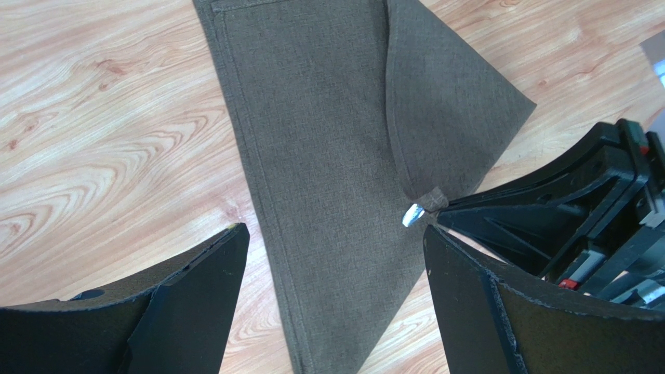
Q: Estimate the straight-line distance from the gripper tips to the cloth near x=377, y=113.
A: Approx. 0.232 meters
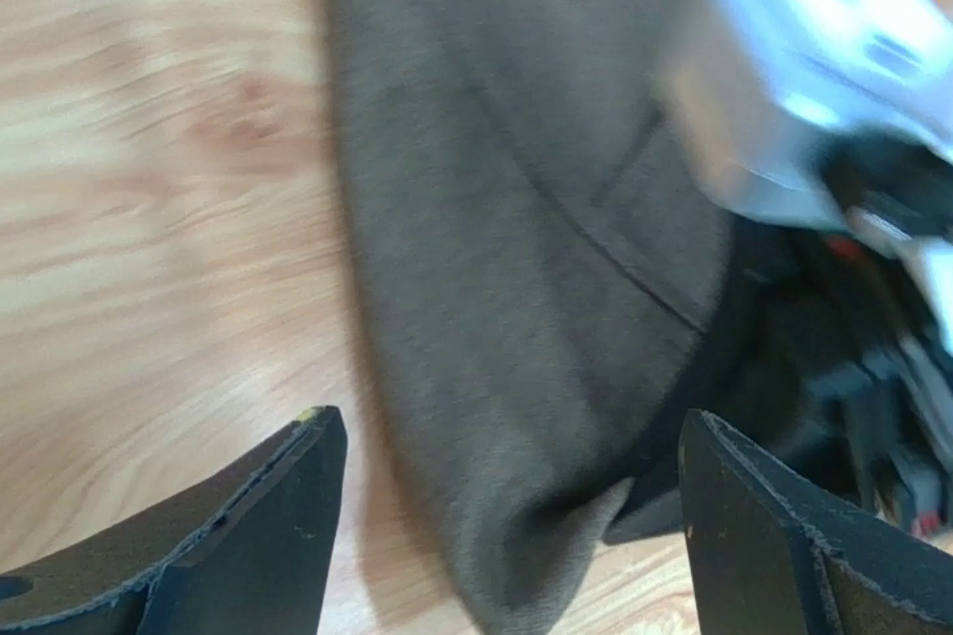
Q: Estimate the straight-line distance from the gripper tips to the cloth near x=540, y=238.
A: Approx. 0.142 meters
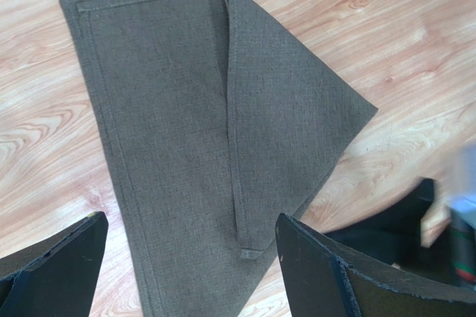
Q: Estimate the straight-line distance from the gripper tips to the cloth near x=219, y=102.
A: Approx. 0.232 meters
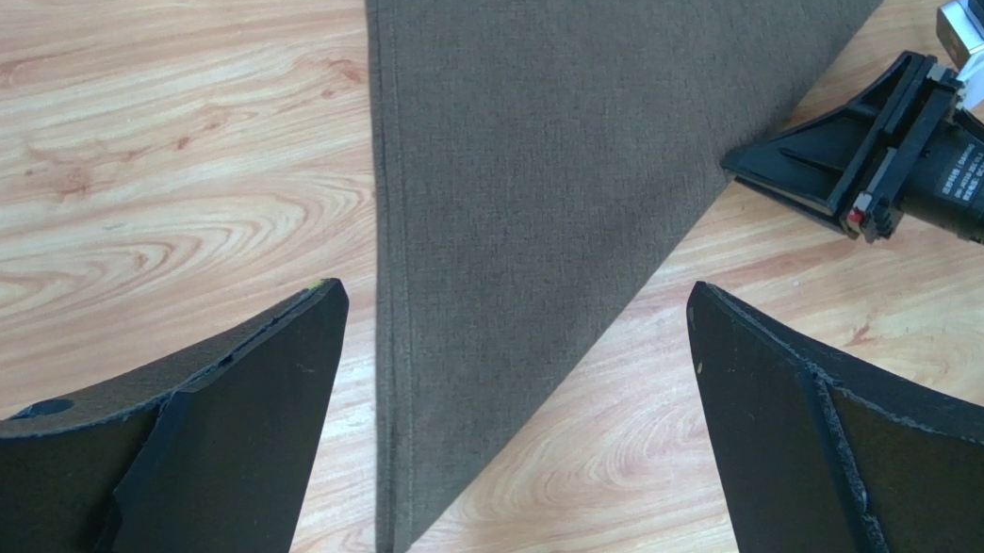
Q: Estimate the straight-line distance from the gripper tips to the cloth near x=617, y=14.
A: Approx. 0.337 meters
